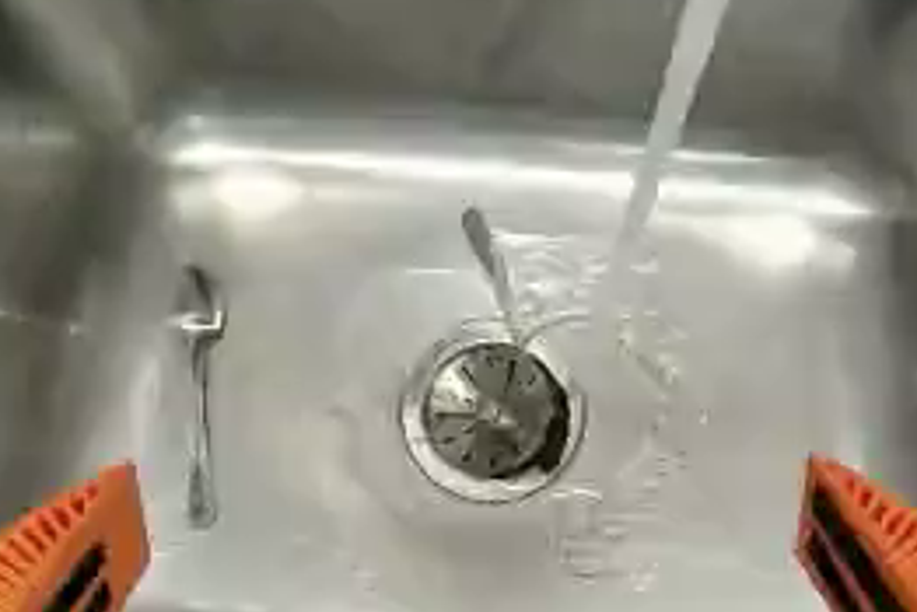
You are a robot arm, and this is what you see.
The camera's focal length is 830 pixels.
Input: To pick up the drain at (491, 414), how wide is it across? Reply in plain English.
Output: Just about 4.1 inches.
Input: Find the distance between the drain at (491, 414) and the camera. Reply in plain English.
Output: Close to 20.4 inches.
